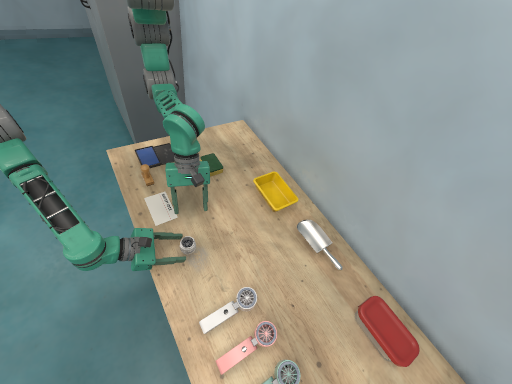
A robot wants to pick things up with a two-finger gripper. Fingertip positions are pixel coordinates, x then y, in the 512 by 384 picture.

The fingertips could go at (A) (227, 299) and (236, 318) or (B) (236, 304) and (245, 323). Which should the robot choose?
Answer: A

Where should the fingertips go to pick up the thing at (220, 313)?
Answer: [[224, 302], [232, 322]]

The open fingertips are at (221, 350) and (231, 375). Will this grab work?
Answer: No

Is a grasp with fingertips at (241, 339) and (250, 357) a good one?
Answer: Yes

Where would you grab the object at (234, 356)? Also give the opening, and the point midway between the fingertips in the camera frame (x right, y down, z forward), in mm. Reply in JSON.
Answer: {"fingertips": [[241, 337], [251, 358]], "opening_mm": 54, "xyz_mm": [-26, 412, 624]}

